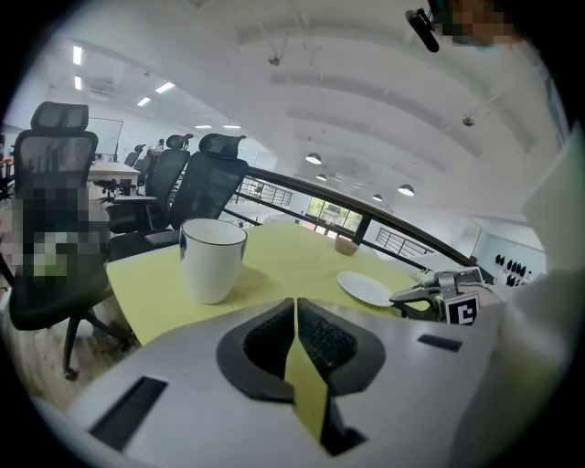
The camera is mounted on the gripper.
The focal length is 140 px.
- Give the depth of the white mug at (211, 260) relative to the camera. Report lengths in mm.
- That's 124 mm.
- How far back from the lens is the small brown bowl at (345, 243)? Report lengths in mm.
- Close to 537 mm.
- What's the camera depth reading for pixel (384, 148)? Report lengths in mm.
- Close to 3421 mm.
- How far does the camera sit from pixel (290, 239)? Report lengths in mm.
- About 499 mm.
